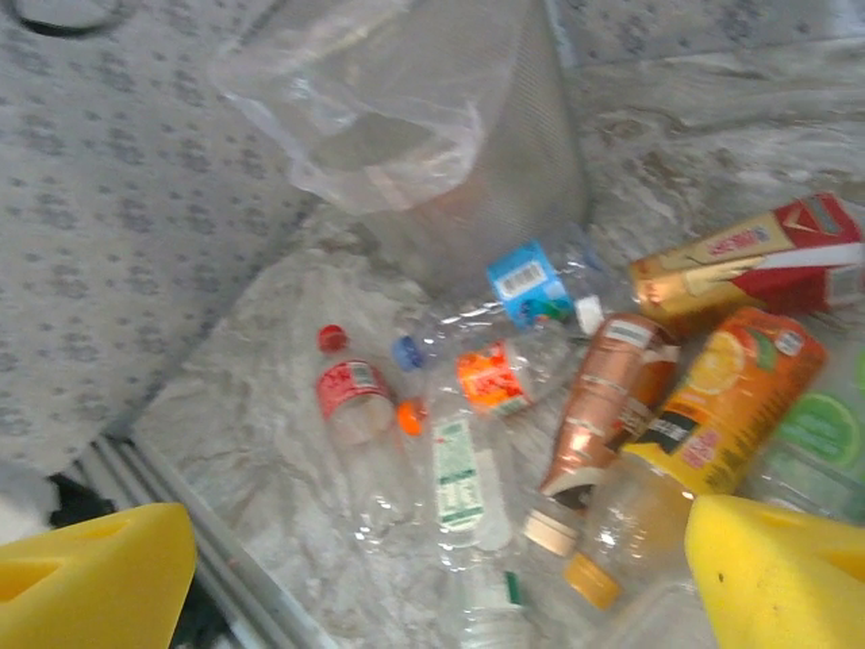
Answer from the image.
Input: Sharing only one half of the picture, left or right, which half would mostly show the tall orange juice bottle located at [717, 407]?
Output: Right
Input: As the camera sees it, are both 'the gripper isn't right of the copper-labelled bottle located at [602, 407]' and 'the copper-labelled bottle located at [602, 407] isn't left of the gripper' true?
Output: Yes
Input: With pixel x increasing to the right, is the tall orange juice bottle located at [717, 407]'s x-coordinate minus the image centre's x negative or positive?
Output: Positive
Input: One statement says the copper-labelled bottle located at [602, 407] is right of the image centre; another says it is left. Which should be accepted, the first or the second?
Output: The first
